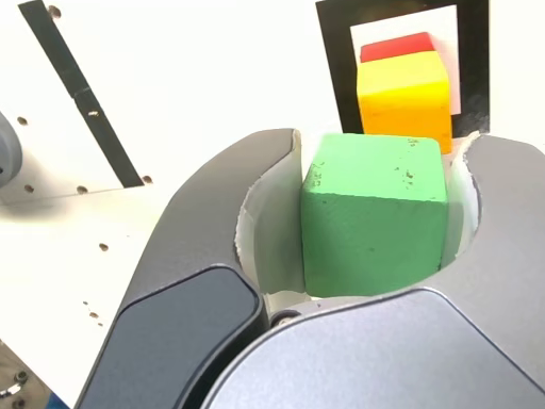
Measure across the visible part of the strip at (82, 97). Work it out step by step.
Actual size ≈ 14.8 cm
Endpoints: (29, 2), (132, 186)
Apparent size = √((132 - 29)² + (186 - 2)²) = 211 px
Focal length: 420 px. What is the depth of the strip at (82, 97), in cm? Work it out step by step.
Depth = focal length · actual size / apparent size = 420 · 14.8 / 211 = 29.5 cm
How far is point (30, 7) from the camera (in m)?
0.269
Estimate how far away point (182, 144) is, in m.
0.314
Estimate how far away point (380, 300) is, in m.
0.060
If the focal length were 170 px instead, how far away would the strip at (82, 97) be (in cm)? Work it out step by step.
Depth = focal length · actual size / apparent size = 170 · 14.8 / 211 = 11.9 cm
